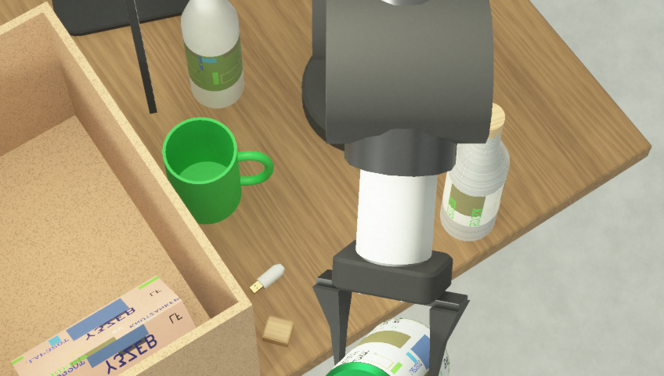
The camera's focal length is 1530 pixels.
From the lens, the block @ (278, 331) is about 1.58 meters away.
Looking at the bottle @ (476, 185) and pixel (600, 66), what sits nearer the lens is the bottle @ (476, 185).
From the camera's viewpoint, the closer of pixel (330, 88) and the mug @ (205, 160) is pixel (330, 88).
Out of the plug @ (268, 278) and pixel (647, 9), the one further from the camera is pixel (647, 9).
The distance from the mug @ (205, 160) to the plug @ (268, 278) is 0.16 meters.
